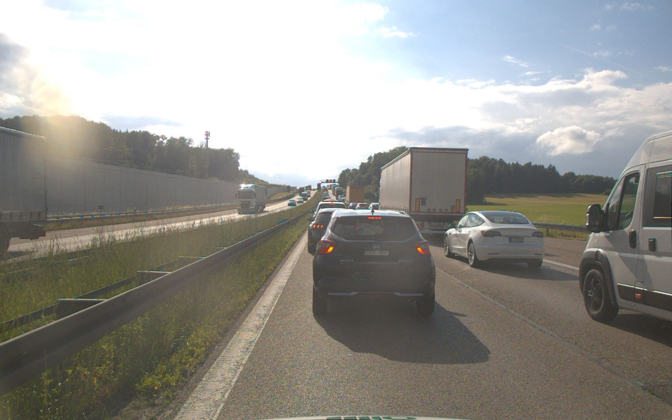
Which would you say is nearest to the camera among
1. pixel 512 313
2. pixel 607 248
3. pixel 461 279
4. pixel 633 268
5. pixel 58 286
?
pixel 58 286

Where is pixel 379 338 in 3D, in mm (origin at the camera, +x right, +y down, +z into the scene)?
(456, 1507, 6772)

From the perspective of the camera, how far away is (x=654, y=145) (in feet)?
22.4

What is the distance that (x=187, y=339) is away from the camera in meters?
6.17

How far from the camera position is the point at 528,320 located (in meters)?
7.89

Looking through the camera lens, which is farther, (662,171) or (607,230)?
(607,230)

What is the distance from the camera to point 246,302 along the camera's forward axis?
8889mm

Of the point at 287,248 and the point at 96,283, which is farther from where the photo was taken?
the point at 287,248

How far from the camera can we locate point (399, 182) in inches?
1158

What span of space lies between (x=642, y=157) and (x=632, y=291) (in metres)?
1.60

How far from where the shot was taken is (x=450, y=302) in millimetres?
9090

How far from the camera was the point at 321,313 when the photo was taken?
297 inches

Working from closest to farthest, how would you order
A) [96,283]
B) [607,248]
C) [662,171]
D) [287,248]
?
1. [96,283]
2. [662,171]
3. [607,248]
4. [287,248]

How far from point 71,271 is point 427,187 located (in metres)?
19.4

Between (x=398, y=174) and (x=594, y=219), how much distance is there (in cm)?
2206

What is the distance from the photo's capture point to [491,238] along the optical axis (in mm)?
14050

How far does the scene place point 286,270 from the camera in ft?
44.3

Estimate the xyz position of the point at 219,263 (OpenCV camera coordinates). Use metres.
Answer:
(-2.09, 0.93, 9.66)

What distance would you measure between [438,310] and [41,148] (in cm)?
1861

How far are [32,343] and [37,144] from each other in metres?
19.5

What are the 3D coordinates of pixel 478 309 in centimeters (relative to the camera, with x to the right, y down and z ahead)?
(205, 147, 843)

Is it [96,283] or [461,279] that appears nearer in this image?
[96,283]

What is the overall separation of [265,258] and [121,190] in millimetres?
59728
